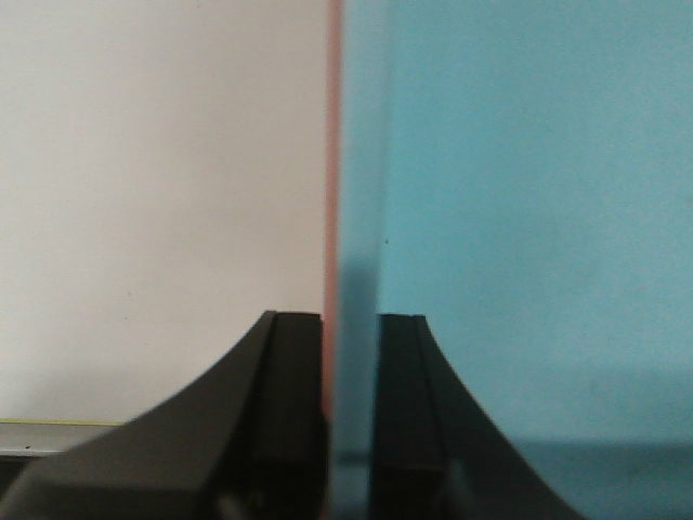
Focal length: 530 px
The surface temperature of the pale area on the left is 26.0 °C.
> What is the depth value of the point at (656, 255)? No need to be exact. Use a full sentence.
Seen from the camera, the point at (656, 255) lies at a depth of 20cm.
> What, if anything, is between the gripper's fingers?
A thin upright panel or edge
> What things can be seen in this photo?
Dark gripper fingers, a thin upright panel or edge, a pale surface, a blue surface, a metallic strip
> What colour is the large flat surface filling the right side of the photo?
The large flat surface on the right is light blue.
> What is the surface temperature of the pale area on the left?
The surface temperature of the pale area on the left is 26.0 °C.
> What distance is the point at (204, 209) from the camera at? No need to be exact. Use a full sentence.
Relative to the camera, the point at (204, 209) sits at a depth of 25cm.
